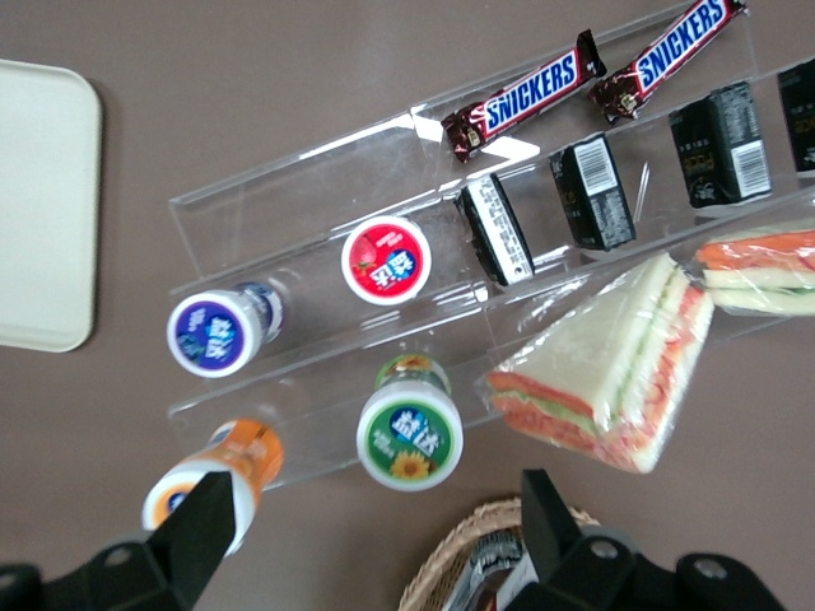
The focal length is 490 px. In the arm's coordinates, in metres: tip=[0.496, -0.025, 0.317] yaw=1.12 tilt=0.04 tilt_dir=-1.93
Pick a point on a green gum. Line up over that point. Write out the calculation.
Green gum: at (410, 429)
Spot straight below the gripper: (404, 383)
Error right in the image ≈ 0.003 m
Error up in the image ≈ -0.022 m
Image right, in the arm's axes = (cos(yaw), sin(yaw)) = (cos(1.12), sin(1.12)) = (0.436, 0.900)
Image up, in the arm's axes = (-sin(yaw), cos(yaw)) = (-0.900, 0.436)
Move = error right × image right + error up × image up = 0.003 × (0.436, 0.900) + (-0.022) × (-0.900, 0.436) = (0.021, -0.007) m
New position = tip + move = (0.496, -0.025) + (0.021, -0.007) = (0.517, -0.032) m
Distance to move = √(0.021² + (-0.007)²) = 0.022 m
Lined up before the move (within 0.02 m)? 0.022 ≥ 0.02, so no
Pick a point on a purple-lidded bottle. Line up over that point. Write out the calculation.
Purple-lidded bottle: at (217, 332)
Spot straight below the gripper: (404, 383)
Error right in the image ≈ -0.121 m
Error up in the image ≈ 0.018 m
Image right, in the arm's axes = (cos(yaw), sin(yaw)) = (cos(1.12), sin(1.12)) = (0.436, 0.900)
Image up, in the arm's axes = (-sin(yaw), cos(yaw)) = (-0.900, 0.436)
Move = error right × image right + error up × image up = -0.121 × (0.436, 0.900) + 0.018 × (-0.900, 0.436) = (-0.069, -0.101) m
New position = tip + move = (0.496, -0.025) + (-0.069, -0.101) = (0.427, -0.126) m
Distance to move = √((-0.069)² + (-0.101)²) = 0.122 m
Lined up before the move (within 0.02 m)? 0.122 ≥ 0.02, so no
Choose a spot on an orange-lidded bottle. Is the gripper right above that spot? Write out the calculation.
Orange-lidded bottle: at (250, 451)
Spot straight below the gripper: (404, 383)
Error right in the image ≈ -0.100 m
Error up in the image ≈ -0.054 m
Image right, in the arm's axes = (cos(yaw), sin(yaw)) = (cos(1.12), sin(1.12)) = (0.436, 0.900)
Image up, in the arm's axes = (-sin(yaw), cos(yaw)) = (-0.900, 0.436)
Move = error right × image right + error up × image up = -0.100 × (0.436, 0.900) + (-0.054) × (-0.900, 0.436) = (0.005, -0.114) m
New position = tip + move = (0.496, -0.025) + (0.005, -0.114) = (0.501, -0.139) m
Distance to move = √(0.005² + (-0.114)²) = 0.114 m
Lined up (within 0.02 m)? 0.114 ≥ 0.02, so no
